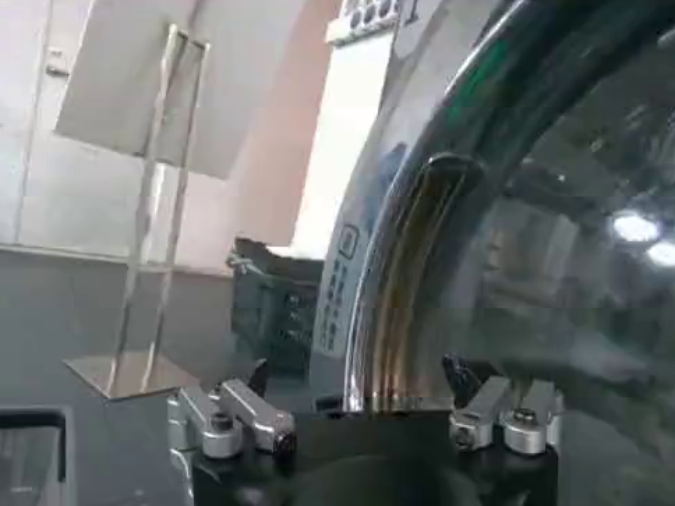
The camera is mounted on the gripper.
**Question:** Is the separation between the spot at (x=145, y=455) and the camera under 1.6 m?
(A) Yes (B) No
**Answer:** A

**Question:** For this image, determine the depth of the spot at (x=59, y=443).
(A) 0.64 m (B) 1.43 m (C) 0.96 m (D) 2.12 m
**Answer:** A

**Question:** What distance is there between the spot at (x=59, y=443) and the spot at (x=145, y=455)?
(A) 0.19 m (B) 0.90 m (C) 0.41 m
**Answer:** C

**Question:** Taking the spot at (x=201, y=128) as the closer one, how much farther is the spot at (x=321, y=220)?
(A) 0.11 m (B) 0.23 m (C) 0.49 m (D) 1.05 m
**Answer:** C

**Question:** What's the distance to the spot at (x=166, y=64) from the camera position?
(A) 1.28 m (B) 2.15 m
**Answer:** A

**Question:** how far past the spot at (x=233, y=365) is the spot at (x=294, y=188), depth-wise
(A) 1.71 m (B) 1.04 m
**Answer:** A

